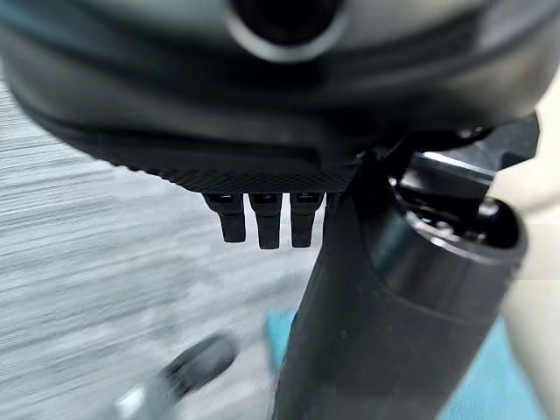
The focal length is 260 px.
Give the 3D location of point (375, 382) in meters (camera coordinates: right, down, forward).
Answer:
(0.022, 0.044, 0.072)

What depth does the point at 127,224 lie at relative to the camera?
0.595 m

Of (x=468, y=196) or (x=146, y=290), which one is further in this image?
(x=146, y=290)

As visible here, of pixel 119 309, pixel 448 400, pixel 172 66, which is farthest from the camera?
pixel 119 309

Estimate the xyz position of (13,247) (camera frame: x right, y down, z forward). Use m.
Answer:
(-0.576, 0.056, 0.541)

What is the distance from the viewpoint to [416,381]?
0.224 ft

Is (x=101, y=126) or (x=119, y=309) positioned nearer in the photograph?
(x=101, y=126)

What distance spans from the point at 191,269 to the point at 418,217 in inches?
24.21

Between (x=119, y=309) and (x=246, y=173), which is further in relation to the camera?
(x=119, y=309)

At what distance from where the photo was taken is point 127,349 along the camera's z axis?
0.546m

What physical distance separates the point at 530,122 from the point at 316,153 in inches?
2.10

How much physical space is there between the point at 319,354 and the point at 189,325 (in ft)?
1.927

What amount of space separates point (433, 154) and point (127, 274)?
65.9cm

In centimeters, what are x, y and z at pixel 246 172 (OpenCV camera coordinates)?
(-1.3, -1.3, 7.3)

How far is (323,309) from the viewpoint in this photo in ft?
0.259

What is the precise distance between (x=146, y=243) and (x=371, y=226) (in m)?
0.638

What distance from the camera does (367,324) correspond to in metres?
0.069

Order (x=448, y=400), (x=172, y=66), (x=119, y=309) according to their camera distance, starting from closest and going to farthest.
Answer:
(x=172, y=66), (x=448, y=400), (x=119, y=309)

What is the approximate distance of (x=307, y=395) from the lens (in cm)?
8.1

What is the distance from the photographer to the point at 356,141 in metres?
0.061

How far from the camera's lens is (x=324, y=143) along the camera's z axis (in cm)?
6.3

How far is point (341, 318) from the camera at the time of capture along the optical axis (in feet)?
0.240

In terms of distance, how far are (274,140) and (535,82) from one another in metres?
0.055
